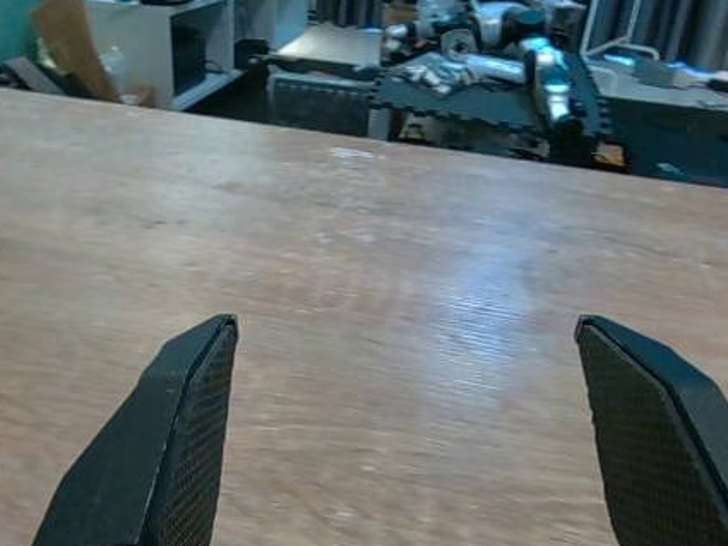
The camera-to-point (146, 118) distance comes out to 531 mm.
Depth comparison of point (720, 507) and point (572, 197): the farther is point (572, 197).
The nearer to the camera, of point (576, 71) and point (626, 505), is point (626, 505).
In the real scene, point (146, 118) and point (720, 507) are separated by 524 mm, point to point.
